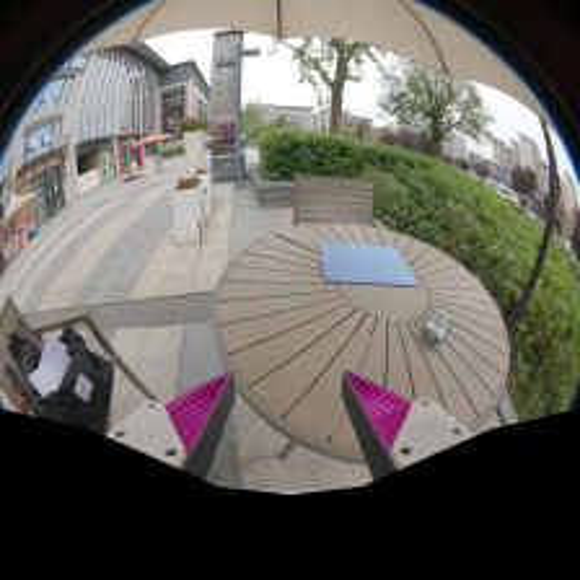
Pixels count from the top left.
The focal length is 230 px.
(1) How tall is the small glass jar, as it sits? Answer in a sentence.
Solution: Its top is 1.5 centimeters up.
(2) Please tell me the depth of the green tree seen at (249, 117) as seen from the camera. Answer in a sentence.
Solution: It's roughly 417.0 centimeters from the lens.
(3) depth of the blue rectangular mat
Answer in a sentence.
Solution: That's 54.7 centimeters.
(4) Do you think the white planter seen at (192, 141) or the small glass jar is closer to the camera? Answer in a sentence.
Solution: That's the small glass jar.
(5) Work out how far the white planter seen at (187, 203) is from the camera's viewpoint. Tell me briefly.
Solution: About 208.5 centimeters from the camera.
